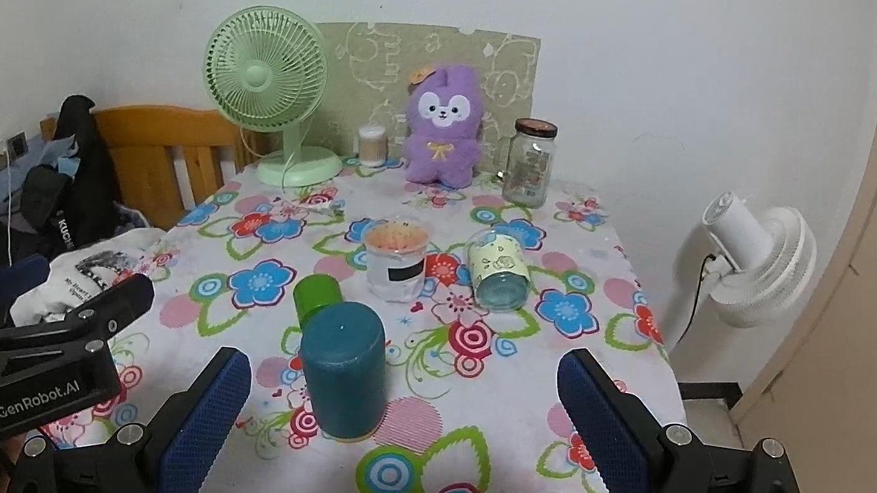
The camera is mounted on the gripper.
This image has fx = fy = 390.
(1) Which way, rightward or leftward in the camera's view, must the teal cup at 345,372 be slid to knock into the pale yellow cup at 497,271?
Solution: rightward
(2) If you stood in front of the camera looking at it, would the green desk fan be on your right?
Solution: yes
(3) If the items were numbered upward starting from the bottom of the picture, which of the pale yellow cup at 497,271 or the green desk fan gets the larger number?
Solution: the green desk fan
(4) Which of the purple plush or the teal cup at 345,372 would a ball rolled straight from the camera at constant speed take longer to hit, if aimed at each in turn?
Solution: the purple plush
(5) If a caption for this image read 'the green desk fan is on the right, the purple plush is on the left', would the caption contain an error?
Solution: yes
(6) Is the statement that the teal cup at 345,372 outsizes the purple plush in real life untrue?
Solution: yes
